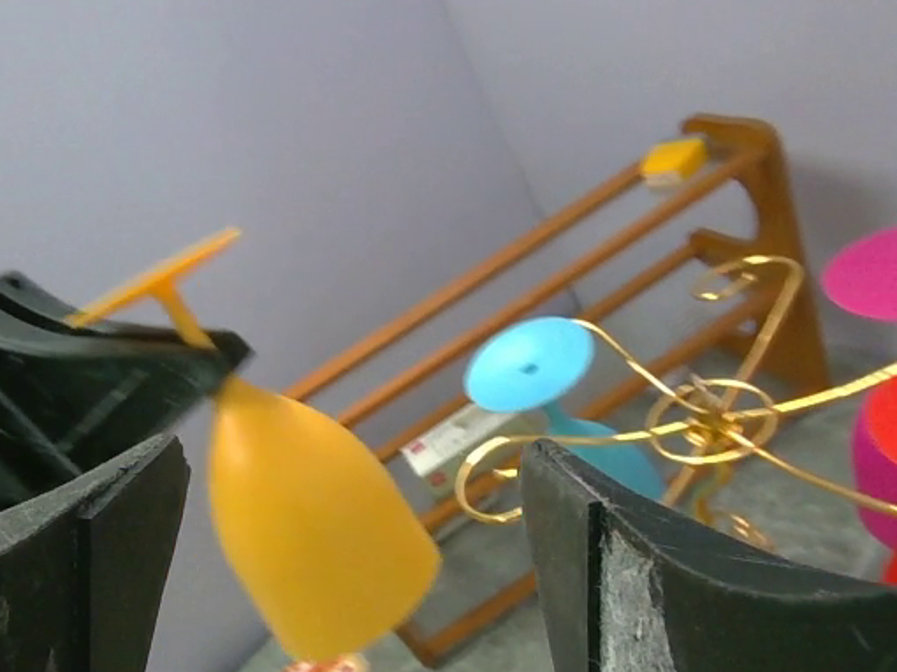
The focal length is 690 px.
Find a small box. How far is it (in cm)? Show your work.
Location: (672, 160)
Edges: (641, 169), (707, 156)
Size in the image = √((707 - 641)² + (169 - 156)²) = 67 px
Real size ≈ 5.3 cm
Depth = focal length · real size / size in the image = 690 · 5.3 / 67 = 54.6 cm
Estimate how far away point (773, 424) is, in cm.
31.7
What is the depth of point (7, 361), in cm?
27.5
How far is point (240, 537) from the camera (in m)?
0.28
